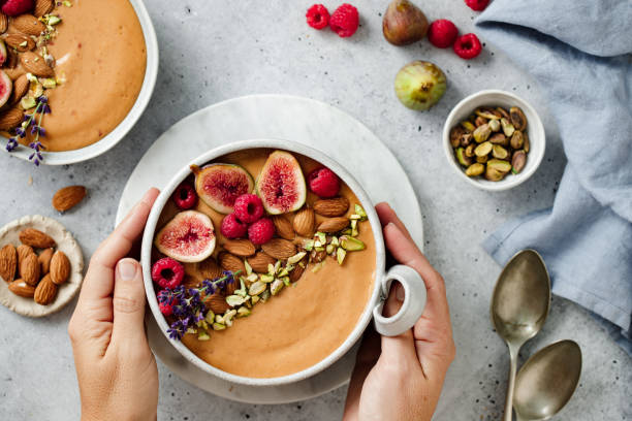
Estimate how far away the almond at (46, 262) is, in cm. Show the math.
Endpoints: (50, 247), (42, 275)
Real span ≈ 2.1 cm
Span in pixels = √((50 − 42)² + (275 − 247)²) = 29 px
Focal length ≈ 890 px
Distance from the camera = focal length × real span / span in pixels = 890 × 2.1 / 29 = 64.4 cm
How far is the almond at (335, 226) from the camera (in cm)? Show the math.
Endpoints: (317, 227), (349, 224)
Real span ≈ 2.1 cm
Span in pixels = √((349 − 317)² + (227 − 224)²) = 32 px
Distance from the camera = focal length × real span / span in pixels = 890 × 2.1 / 32 = 58.4 cm
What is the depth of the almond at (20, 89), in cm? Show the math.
Endpoints: (23, 74), (16, 103)
Real span ≈ 2.1 cm
Span in pixels = √((23 − 16)² + (103 − 74)²) = 30 px
Distance from the camera = focal length × real span / span in pixels = 890 × 2.1 / 30 = 62.3 cm
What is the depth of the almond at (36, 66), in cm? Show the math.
Endpoints: (19, 57), (53, 72)
Real span ≈ 2.7 cm
Span in pixels = √((53 − 19)² + (72 − 57)²) = 37 px
Distance from the camera = focal length × real span / span in pixels = 890 × 2.7 / 37 = 64.9 cm
